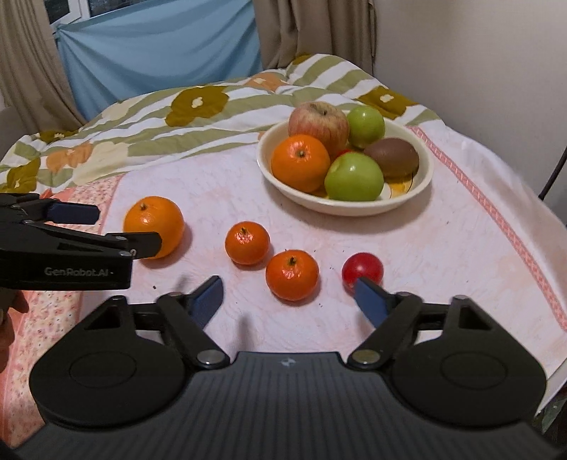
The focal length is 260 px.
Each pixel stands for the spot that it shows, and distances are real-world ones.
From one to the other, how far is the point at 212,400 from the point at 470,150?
0.401 meters

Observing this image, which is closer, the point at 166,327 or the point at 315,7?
the point at 166,327

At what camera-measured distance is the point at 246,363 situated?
55 mm

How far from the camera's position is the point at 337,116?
0.275m

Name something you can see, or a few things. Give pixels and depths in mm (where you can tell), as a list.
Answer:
- small red fruit [361, 270]
- cream bowl [421, 184]: 226 mm

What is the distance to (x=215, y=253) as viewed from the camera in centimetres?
23.2

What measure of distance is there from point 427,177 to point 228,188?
0.214 m

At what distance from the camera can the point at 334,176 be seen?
0.752ft

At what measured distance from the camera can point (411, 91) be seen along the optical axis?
3.514ft

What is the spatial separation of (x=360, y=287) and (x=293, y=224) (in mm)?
133

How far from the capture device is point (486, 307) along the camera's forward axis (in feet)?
0.548

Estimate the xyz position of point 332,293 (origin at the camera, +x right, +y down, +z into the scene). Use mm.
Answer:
(36, 59, 197)

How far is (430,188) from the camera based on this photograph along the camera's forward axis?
0.272m

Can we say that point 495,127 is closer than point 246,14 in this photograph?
Yes

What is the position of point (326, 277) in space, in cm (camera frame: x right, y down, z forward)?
(3.2, 4.8, 20.8)

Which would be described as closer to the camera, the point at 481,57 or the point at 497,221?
the point at 497,221

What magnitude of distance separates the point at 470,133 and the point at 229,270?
103.4 centimetres

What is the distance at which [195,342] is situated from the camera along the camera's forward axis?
6.3 cm
